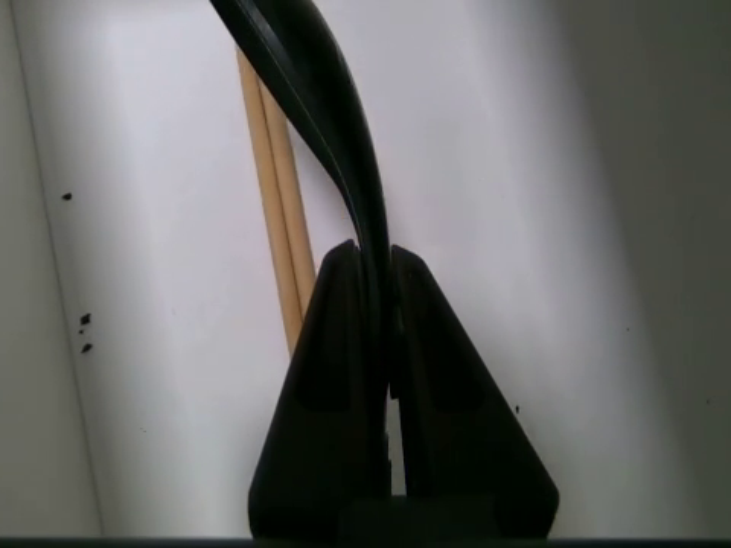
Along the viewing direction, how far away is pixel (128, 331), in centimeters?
17.5 centimetres

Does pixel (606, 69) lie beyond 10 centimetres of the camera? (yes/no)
yes

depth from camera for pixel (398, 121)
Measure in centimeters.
18.2 centimetres

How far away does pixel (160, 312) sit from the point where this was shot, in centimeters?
17.6 centimetres

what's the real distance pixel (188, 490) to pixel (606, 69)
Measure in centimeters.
21.7 centimetres

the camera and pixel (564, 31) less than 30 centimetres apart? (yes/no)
yes

